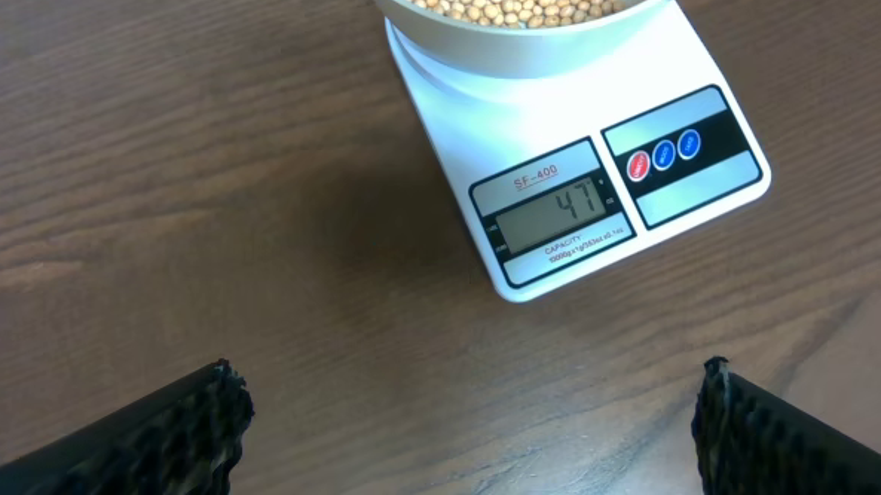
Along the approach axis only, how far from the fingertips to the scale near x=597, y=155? approximately 6.3in
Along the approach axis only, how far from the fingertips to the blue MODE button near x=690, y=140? approximately 6.5in
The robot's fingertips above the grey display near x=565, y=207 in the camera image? no
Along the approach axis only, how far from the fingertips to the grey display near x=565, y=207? approximately 5.7in
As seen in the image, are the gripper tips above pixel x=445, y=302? no
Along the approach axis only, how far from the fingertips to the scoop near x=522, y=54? approximately 4.7in
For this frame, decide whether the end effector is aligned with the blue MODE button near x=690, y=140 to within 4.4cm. no
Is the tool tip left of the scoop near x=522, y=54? yes
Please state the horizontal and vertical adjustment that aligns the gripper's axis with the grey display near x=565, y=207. 1.8in to the right; 0.9in down
